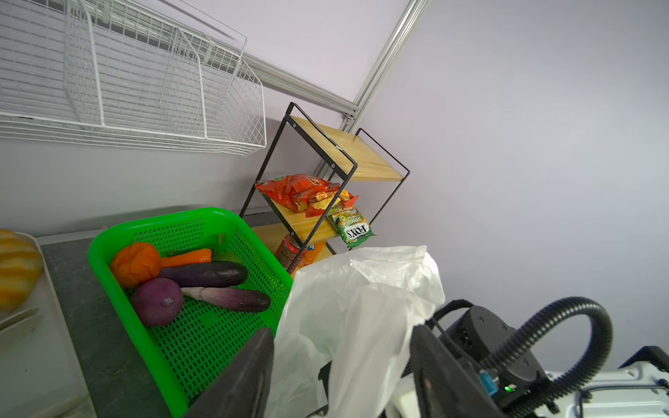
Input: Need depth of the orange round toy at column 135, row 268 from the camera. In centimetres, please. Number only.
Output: 38.6
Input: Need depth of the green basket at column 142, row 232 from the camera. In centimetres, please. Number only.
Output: 43.2
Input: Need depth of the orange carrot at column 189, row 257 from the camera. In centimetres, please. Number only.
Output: 49.6
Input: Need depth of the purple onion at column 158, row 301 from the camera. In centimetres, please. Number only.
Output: 38.7
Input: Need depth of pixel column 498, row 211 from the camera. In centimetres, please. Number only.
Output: 62.7
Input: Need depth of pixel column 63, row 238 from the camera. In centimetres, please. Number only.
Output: 44.6
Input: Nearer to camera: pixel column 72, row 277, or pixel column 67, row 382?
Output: pixel column 67, row 382
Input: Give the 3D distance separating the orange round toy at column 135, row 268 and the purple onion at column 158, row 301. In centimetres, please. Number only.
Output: 6.3
